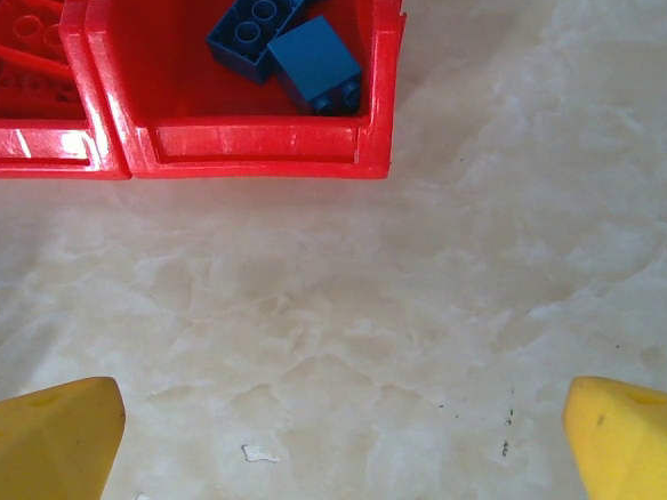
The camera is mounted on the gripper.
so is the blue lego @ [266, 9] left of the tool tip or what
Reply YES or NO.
YES.
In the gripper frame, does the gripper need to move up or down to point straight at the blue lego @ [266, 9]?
up
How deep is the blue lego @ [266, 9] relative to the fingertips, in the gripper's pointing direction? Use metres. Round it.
0.20
